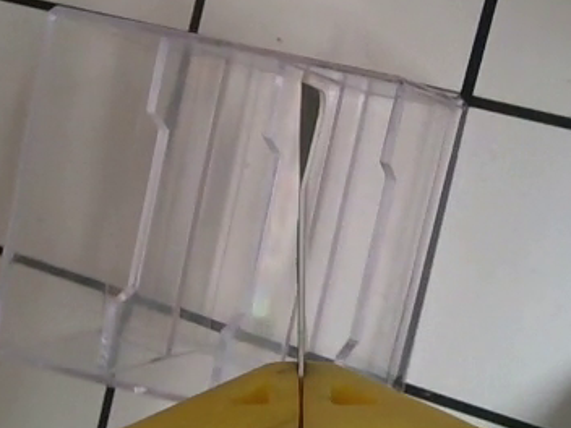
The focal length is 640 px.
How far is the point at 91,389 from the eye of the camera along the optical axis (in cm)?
25.4

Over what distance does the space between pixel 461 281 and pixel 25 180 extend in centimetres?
17.0

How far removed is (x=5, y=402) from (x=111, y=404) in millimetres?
48

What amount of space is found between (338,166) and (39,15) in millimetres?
133

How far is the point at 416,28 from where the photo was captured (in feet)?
0.693

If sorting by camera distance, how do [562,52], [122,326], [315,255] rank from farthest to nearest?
1. [122,326]
2. [315,255]
3. [562,52]

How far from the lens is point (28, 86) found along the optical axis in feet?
0.821

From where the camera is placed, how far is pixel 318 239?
22.6 cm

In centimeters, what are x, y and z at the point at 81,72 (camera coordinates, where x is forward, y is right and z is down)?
(24.4, -7.8, -5.5)

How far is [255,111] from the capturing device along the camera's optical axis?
22.8 centimetres

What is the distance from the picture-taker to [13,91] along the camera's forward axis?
252 mm

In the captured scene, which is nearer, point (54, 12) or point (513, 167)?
point (513, 167)

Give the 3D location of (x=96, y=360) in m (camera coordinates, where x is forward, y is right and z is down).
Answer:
(0.252, -0.073, 0.056)

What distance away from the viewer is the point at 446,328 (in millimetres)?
218

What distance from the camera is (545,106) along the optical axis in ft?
0.668

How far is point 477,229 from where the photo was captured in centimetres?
21.2

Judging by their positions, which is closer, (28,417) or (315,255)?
(315,255)

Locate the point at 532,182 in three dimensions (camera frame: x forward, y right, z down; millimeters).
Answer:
(207, 80, -10)

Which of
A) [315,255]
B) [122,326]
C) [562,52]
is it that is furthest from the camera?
[122,326]

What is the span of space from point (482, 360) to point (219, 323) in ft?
0.303

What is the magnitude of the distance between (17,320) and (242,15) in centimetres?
15.0

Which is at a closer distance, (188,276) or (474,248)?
(474,248)

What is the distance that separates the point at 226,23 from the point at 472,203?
0.107 metres
